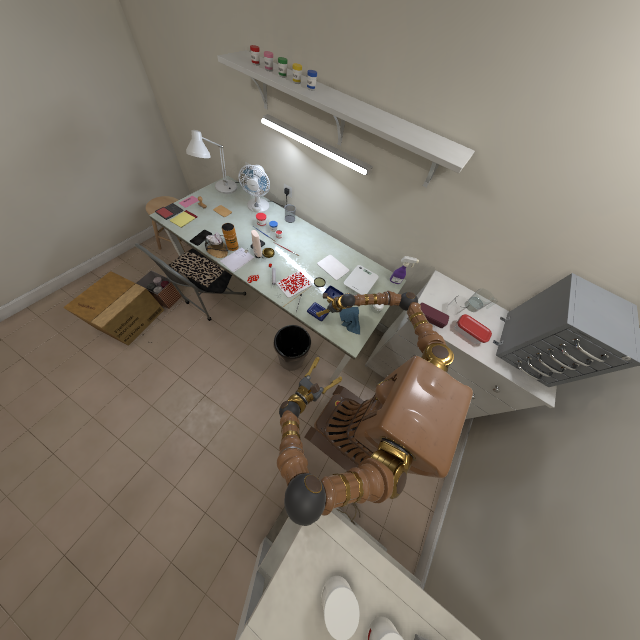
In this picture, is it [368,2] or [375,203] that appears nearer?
[368,2]

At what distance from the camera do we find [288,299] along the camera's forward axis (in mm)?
1412

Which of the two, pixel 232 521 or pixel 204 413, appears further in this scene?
pixel 204 413

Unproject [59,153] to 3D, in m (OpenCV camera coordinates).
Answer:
(-1.812, -1.158, 1.608)

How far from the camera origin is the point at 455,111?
0.943 meters

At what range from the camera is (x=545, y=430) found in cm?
125.1

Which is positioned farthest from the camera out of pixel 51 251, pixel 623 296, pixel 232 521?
pixel 51 251

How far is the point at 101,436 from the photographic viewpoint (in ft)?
5.120

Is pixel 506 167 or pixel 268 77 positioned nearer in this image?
pixel 506 167

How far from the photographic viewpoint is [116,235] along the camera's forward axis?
85.99 inches

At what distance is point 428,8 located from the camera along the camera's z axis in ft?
2.651

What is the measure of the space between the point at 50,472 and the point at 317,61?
2.756 m

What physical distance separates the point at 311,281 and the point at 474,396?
1221 mm

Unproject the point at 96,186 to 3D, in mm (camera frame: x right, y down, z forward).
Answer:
(-1806, -1079, 1868)

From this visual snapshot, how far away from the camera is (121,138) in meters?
1.831

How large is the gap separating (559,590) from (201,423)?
193.1 centimetres

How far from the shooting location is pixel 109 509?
1.392m

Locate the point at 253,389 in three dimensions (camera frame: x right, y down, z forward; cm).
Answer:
(-52.8, 55.2, 183.6)

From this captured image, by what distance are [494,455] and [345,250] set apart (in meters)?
1.650

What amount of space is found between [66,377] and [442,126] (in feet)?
9.183

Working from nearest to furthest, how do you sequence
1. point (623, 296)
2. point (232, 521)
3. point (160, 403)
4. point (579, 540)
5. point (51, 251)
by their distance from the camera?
point (579, 540) → point (623, 296) → point (232, 521) → point (160, 403) → point (51, 251)

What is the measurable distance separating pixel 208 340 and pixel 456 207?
1984 millimetres

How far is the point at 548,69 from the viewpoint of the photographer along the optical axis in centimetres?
75.5
